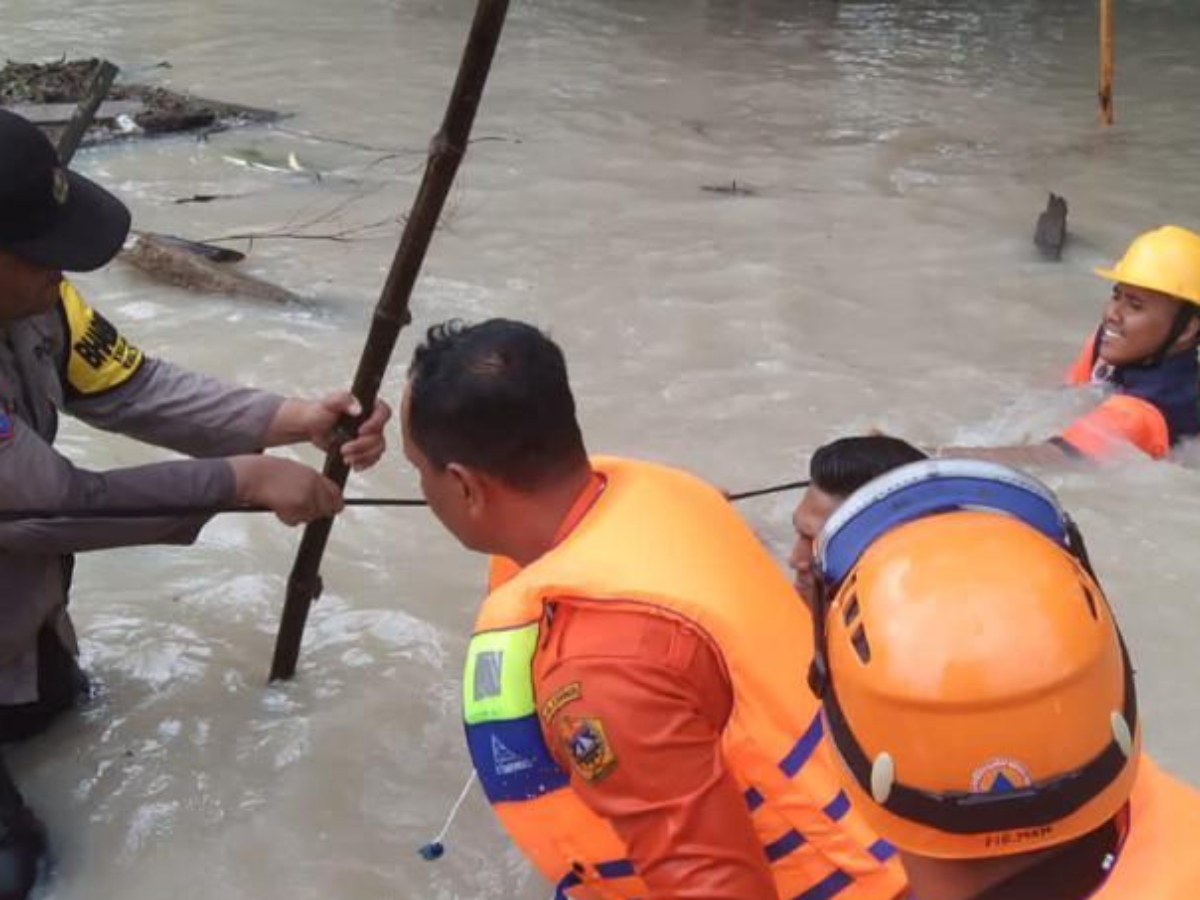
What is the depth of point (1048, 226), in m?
7.000
